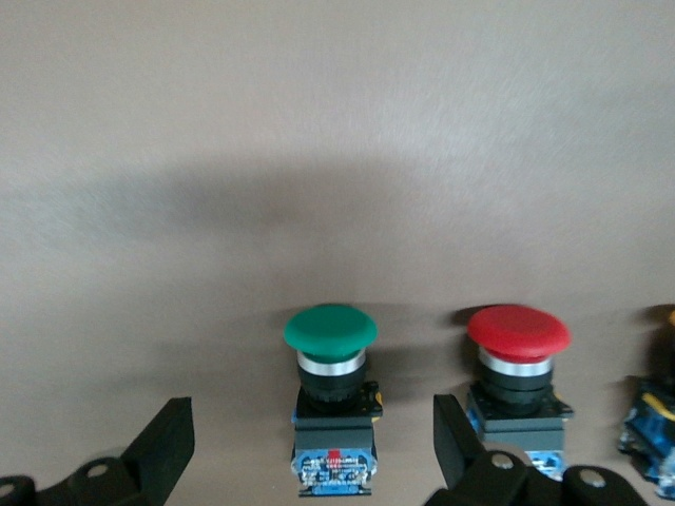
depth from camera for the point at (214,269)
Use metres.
Close to 0.185 m.
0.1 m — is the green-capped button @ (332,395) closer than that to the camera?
nope
